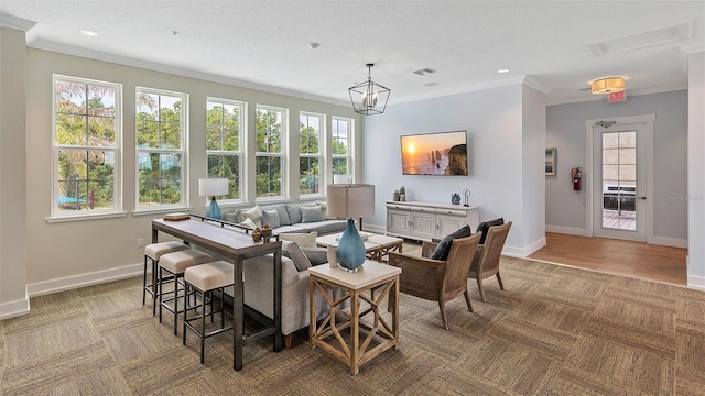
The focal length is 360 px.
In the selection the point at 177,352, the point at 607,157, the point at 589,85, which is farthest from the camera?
the point at 607,157

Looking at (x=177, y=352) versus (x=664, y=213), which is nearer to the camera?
(x=177, y=352)

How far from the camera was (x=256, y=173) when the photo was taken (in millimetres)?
6047

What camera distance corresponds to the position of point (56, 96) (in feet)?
13.7

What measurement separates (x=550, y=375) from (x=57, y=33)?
17.8 feet

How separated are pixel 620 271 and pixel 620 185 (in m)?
2.79

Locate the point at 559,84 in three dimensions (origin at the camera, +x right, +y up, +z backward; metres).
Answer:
(3.39, 1.87, -5.93)

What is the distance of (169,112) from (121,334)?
10.4 ft

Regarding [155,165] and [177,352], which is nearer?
[177,352]

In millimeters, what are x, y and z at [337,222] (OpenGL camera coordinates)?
(-261, -435, -6340)

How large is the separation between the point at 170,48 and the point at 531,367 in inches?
188

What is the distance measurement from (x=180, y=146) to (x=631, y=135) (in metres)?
7.87

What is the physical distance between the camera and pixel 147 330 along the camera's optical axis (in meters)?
3.12

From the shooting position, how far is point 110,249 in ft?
14.8

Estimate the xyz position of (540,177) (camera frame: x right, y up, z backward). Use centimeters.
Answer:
(322, 35, -620)

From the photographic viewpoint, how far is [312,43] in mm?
3990

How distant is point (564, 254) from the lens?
19.2 feet

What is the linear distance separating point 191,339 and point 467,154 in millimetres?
5045

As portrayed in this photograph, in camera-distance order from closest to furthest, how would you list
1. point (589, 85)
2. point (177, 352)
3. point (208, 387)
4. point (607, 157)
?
1. point (208, 387)
2. point (177, 352)
3. point (589, 85)
4. point (607, 157)

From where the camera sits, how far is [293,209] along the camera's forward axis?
622cm

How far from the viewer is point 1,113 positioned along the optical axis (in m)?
3.34

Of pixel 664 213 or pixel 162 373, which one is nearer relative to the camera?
pixel 162 373

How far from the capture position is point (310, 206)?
21.5 feet
